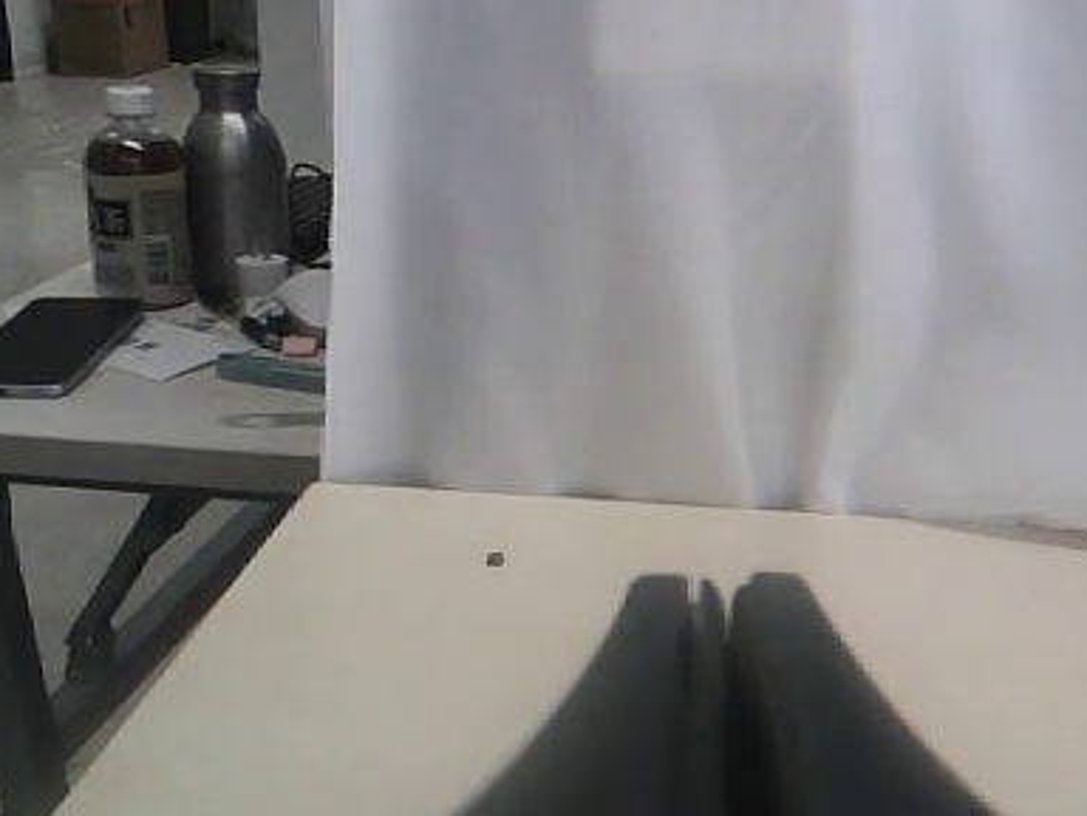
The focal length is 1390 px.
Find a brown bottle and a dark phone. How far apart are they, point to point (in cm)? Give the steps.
Brown bottle: pixel (134, 160), depth ≈ 98.7 cm
Dark phone: pixel (52, 344), depth ≈ 90.5 cm
Difference in the image plane ≈ 13.2 cm
Depth difference = 98.7 − 90.5 = 8.2 cm
Straight-line distance = √(difference in the image plane² + depth difference²) = √(13.2² + 8.2²) = 15.5 cm
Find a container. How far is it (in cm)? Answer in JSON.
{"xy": [236, 148], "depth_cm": 102.0}
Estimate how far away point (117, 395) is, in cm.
85.2
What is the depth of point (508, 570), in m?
0.647
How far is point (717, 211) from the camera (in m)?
0.663
